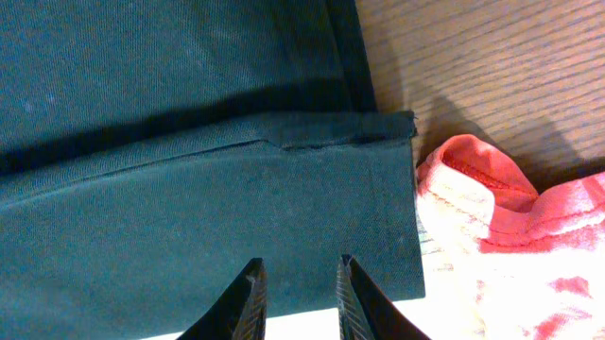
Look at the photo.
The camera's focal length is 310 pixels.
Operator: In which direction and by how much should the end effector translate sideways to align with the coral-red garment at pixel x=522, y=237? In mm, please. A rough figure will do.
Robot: 91 mm to the right, approximately.
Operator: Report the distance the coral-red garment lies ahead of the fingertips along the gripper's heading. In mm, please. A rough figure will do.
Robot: 30 mm from the fingertips.
